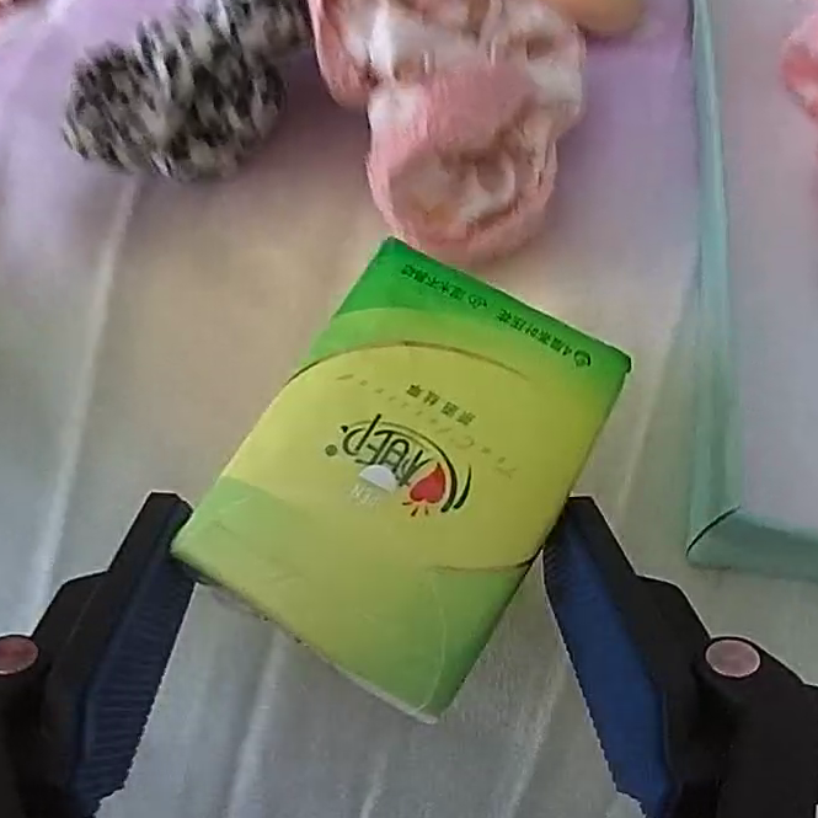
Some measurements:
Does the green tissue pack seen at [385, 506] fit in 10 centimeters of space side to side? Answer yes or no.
Yes
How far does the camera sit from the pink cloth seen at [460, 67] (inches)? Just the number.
6.5
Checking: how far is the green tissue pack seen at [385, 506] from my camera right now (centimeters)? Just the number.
10.4
